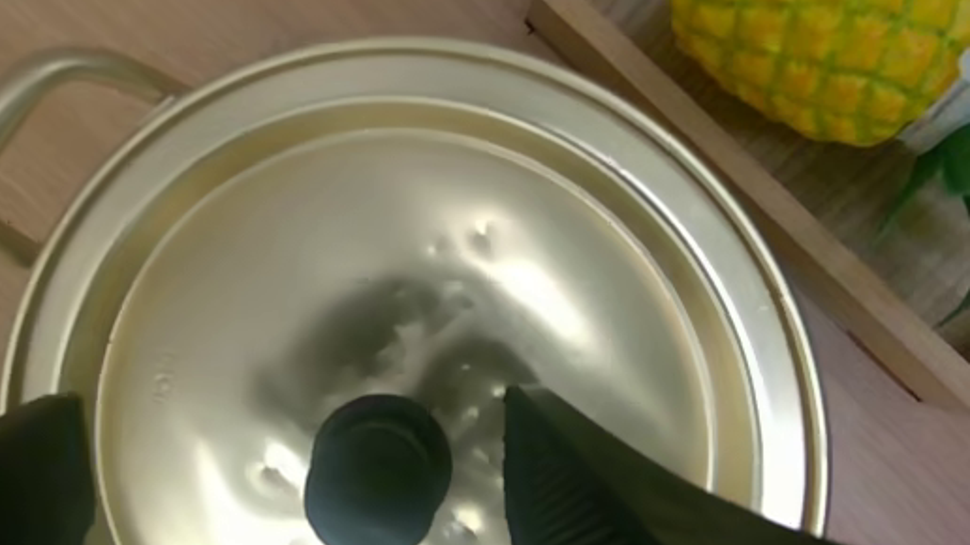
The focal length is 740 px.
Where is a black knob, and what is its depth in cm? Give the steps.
Location: (378, 480)
Endpoints: (311, 465), (445, 494)
Size in pixels = sqrt((445 - 311)^2 + (494 - 465)^2) = 137 px
Physical size ≈ 2.5 cm
Depth = focal length * physical size / size in pixels = 740 * 2.5 / 137 = 13.5 cm
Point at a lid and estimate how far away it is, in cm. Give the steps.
Location: (433, 224)
Endpoints: (10, 372), (813, 372)
Size in pixels = 813 - 10 = 803 px
Physical size ≈ 16.5 cm
Depth = focal length * physical size / size in pixels = 740 * 16.5 / 803 = 15.2 cm
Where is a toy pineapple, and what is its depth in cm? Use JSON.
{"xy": [822, 8], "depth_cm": 15.3}
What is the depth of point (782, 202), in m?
0.190
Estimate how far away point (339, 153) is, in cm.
15.5
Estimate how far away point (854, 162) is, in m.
0.203
